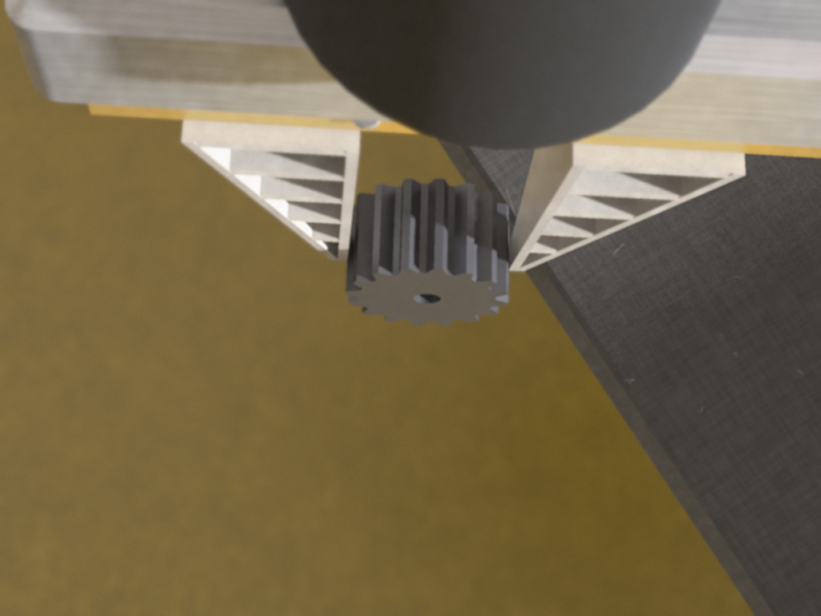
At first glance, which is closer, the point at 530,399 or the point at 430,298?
the point at 430,298

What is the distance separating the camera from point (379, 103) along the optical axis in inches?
7.59

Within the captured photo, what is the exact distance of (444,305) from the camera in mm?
315

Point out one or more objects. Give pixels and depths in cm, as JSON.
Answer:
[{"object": "gear", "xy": [428, 253], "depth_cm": 29.9}]

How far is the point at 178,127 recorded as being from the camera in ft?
4.764

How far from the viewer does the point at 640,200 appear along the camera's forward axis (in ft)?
0.879

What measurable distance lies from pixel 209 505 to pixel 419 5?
49.05 inches

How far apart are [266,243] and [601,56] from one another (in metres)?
1.266

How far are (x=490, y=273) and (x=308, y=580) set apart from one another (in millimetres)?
1101

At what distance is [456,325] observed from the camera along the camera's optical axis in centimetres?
141.5

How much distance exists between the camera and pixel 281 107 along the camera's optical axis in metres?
0.224

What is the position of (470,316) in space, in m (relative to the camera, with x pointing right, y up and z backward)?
(0.013, -0.002, -0.322)

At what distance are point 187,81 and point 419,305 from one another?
0.363 feet

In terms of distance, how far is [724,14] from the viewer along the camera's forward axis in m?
0.209

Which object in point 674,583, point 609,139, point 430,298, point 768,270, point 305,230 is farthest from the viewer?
point 674,583

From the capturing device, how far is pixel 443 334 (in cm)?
141.3

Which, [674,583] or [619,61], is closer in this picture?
[619,61]

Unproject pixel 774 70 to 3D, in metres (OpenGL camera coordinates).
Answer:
(0.053, 0.035, -0.210)
